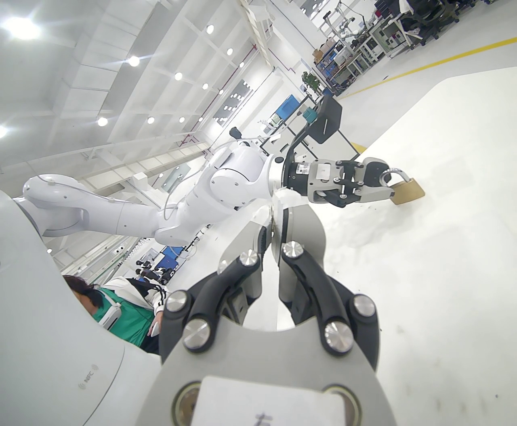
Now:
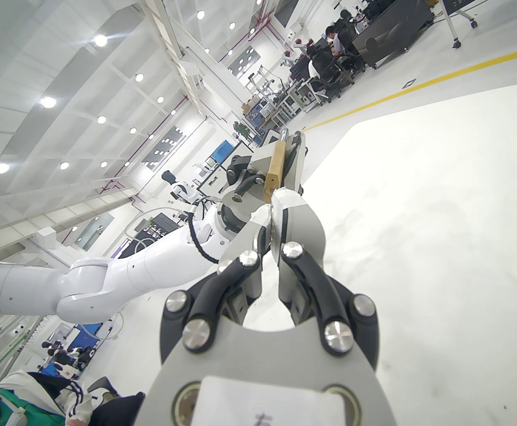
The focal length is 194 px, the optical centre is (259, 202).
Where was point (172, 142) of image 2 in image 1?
[240, 97]
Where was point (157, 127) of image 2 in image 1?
[227, 82]
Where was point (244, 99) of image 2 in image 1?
[316, 44]
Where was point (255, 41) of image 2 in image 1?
out of view
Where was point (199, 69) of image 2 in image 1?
[269, 12]
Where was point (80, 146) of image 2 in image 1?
[161, 103]
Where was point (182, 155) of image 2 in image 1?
[249, 110]
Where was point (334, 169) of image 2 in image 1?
[402, 131]
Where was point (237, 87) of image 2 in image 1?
[309, 30]
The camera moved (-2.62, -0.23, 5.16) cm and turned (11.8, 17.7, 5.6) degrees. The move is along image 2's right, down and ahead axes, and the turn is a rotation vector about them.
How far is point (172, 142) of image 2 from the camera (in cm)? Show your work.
Match in image 1: (240, 97)
Lens distortion: small
Without the rotation = (240, 97) rotated by (-11.8, -17.7, -5.6) degrees = (171, 143)
Shift in x = 171 - 172 = -1 px, too small to triangulate
Depth: about 541.3 cm
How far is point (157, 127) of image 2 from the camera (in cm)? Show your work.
Match in image 1: (227, 82)
Lens distortion: small
Without the rotation = (227, 82) rotated by (-11.8, -17.7, -5.6) degrees = (156, 129)
Shift in y = 129 - 127 = 2 px, too small to triangulate
Depth: about 527.5 cm
